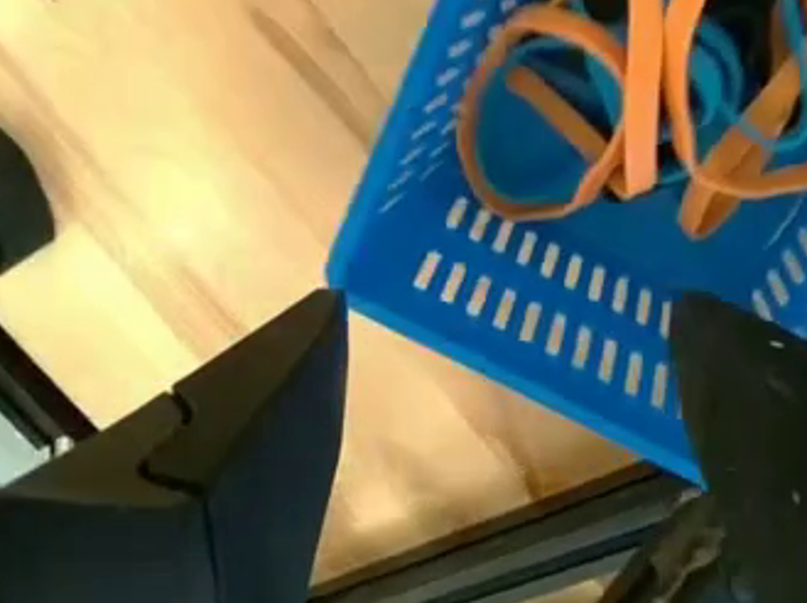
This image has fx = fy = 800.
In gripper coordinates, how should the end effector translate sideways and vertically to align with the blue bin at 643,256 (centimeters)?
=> 4.6 right; 4.0 down
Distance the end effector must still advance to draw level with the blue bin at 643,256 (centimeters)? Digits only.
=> 10.8
